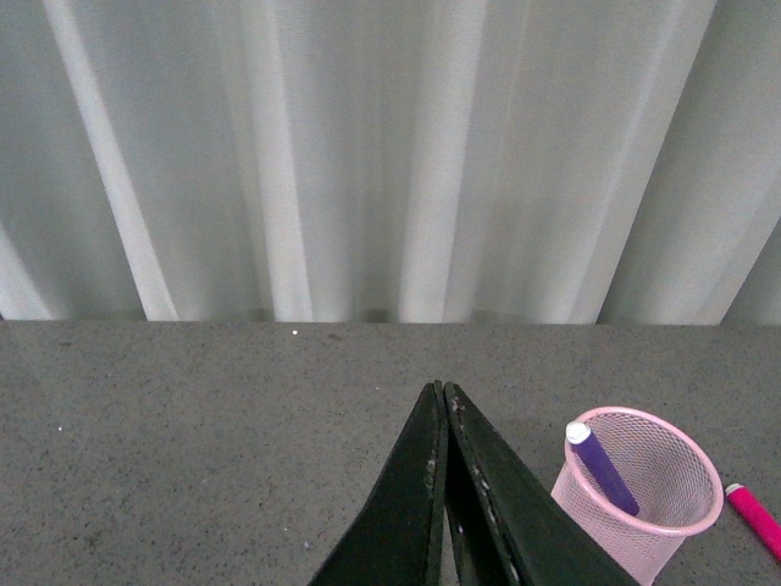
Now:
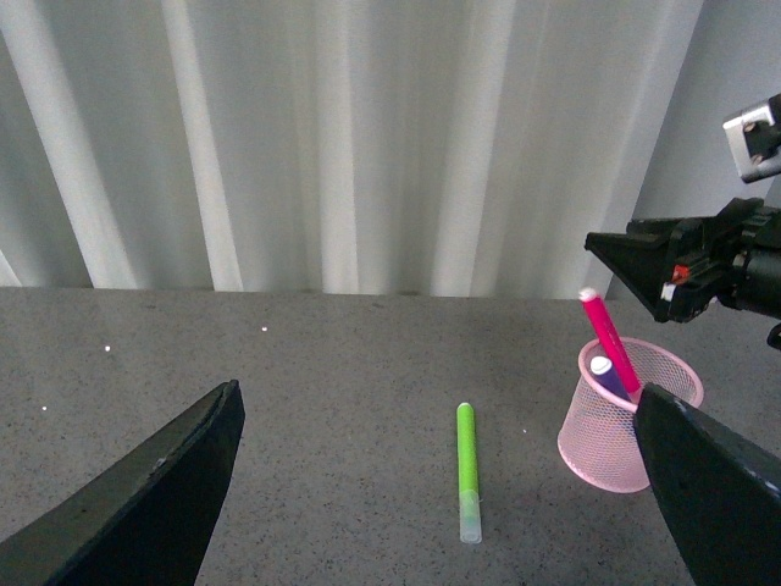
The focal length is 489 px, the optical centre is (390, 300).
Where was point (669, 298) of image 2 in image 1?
moved
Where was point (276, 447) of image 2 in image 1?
[193, 544]
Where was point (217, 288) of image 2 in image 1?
[149, 317]
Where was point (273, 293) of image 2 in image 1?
[214, 322]
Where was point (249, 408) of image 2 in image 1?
[166, 487]
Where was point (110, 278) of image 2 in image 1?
[18, 308]
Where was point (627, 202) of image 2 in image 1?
[626, 216]
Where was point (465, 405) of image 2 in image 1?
hidden
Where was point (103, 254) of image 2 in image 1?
[4, 282]
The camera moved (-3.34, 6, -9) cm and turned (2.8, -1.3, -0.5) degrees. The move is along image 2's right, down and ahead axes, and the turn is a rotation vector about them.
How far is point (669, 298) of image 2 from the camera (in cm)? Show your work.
Match in image 1: it moved, so can't triangulate
Depth ≈ 27.2 cm
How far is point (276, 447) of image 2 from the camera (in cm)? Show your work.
Match in image 1: (193, 544)
Lens distortion: small
With the camera's turn undone = (193, 544) rotated by (-2.8, 1.3, 0.5) degrees = (199, 571)
Disparity in y = 571 - 447 = 124 px
Pixels from centre = 571 - 300 = 271 px
Depth = (focal length · move down - pixels from centre · move ahead) / disparity = (489 · 6 - 271 · (-9)) / 124 = (2934 - (-2439)) / 124 = 5373 / 124 = 43.3 cm
